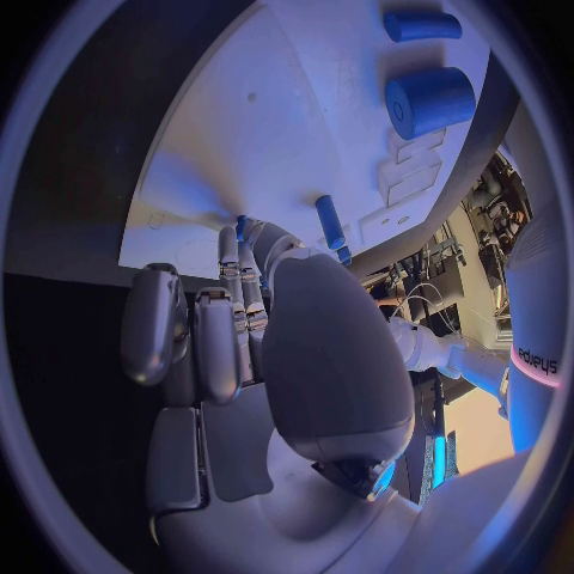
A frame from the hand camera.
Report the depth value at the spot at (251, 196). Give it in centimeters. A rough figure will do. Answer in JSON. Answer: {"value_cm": 12}
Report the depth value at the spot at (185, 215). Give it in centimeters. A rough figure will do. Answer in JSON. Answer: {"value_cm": 11}
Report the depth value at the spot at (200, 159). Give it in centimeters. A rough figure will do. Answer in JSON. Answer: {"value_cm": 8}
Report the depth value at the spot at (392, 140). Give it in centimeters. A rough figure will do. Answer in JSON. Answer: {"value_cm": 9}
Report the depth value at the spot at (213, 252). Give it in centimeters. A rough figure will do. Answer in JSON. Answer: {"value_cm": 19}
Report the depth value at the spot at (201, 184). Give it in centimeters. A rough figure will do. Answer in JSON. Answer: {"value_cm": 9}
